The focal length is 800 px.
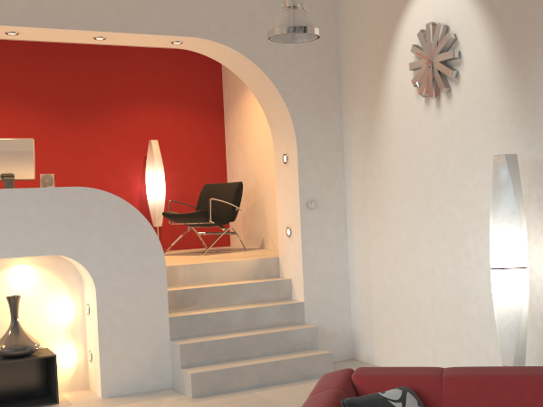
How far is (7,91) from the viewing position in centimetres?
930

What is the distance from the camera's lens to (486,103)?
5779 mm

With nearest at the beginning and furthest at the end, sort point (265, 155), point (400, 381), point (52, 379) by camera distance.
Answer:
point (400, 381) → point (52, 379) → point (265, 155)

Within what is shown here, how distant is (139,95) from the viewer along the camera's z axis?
9.94 meters

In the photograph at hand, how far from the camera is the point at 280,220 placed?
785 cm

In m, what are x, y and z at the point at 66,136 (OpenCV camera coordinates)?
(-2.37, -0.78, 9.56)

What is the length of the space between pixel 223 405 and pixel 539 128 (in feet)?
10.2

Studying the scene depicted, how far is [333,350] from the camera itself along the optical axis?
7.58 m

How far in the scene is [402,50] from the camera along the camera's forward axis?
672cm

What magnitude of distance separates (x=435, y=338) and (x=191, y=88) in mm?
5104

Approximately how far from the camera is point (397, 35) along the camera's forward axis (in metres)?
6.78

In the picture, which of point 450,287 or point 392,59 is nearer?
point 450,287

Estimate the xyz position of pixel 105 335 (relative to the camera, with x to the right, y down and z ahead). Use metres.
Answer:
(-1.36, 1.09, 6.69)

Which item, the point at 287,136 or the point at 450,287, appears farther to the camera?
the point at 287,136

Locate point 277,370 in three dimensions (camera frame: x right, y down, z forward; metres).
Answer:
(0.05, 1.41, 6.79)

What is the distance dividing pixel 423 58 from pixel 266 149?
3.22 m

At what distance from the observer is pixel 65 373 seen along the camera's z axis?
700 centimetres

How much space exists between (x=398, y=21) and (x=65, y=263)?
11.5 ft

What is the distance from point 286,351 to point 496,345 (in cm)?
203

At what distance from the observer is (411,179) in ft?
21.9

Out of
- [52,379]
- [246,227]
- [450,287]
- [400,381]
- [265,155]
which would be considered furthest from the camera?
[246,227]

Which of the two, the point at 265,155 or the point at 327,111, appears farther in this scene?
the point at 265,155

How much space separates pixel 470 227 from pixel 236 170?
15.0 ft
